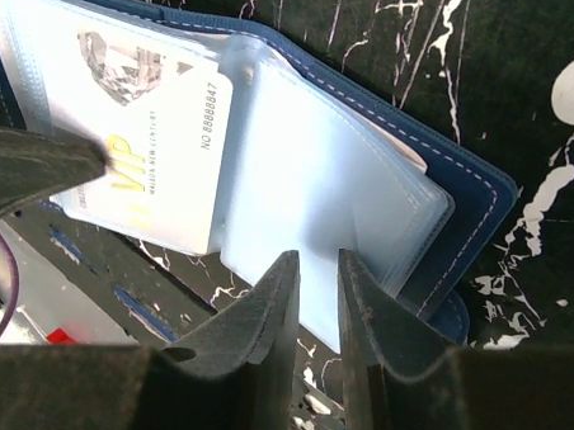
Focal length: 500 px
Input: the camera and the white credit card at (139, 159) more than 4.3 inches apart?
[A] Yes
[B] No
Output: A
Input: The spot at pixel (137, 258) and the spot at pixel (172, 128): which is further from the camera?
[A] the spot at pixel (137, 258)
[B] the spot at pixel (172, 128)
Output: A
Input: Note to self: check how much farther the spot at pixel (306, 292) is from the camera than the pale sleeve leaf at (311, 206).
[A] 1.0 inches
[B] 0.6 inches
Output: A
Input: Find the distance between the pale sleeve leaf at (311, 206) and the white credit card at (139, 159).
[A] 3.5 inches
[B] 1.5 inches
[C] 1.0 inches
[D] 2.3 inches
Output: D
